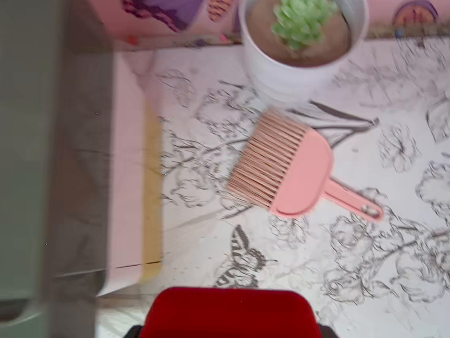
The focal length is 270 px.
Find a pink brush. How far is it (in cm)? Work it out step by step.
Pixel: (281, 173)
Opposite edges: (246, 147), (381, 217)
Span in the image = sqrt((381 - 246)^2 + (217 - 147)^2) = 152 px
Real span: about 19.4 cm
Distance = focal length * real span / span in the image = 270 * 19.4 / 152 = 34.5 cm
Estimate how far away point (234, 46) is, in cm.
39.5
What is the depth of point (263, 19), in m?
0.282
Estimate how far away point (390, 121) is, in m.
0.368
